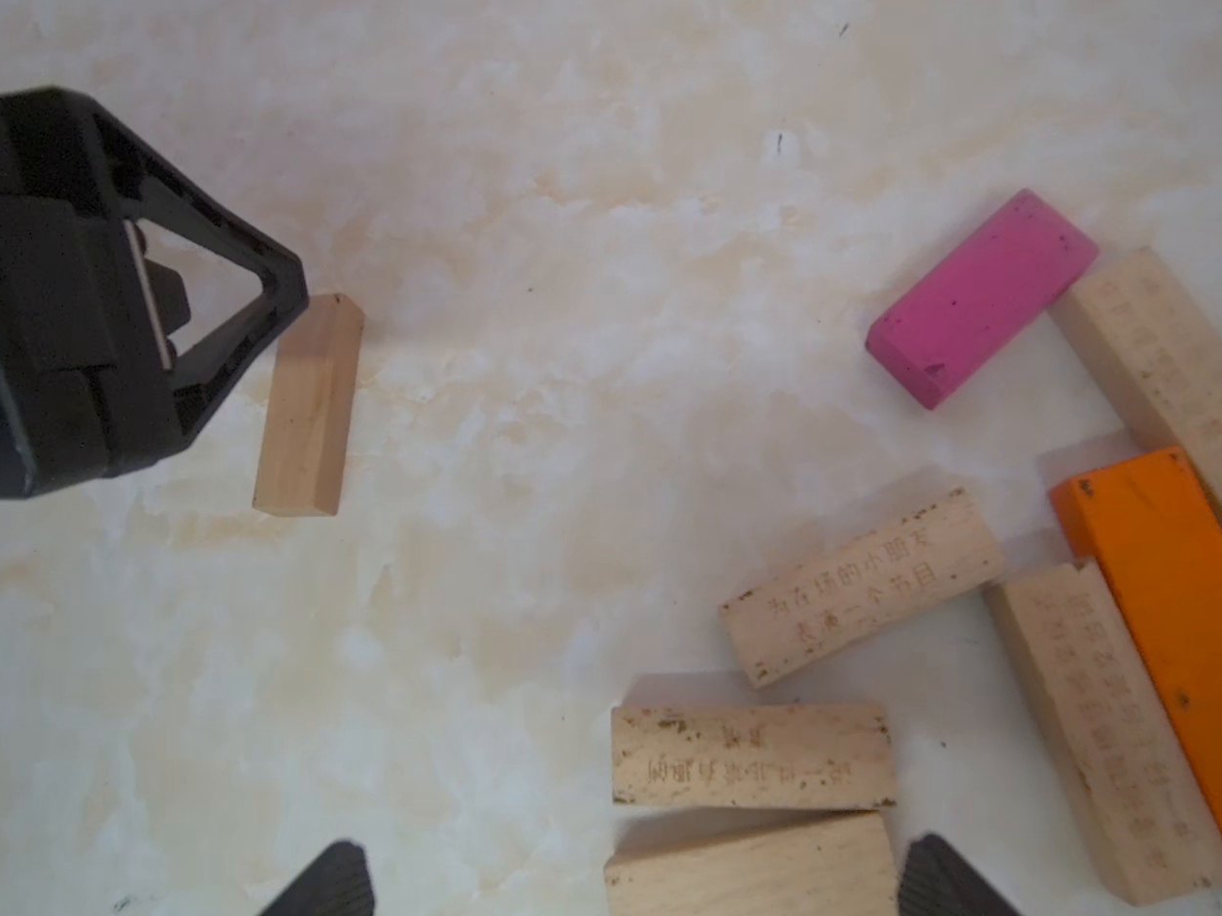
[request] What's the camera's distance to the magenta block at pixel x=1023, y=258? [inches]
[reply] 7.5 inches.
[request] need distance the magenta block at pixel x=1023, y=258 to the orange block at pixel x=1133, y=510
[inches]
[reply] 2.9 inches.
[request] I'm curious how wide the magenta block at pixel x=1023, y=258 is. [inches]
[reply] 1.2 inches.
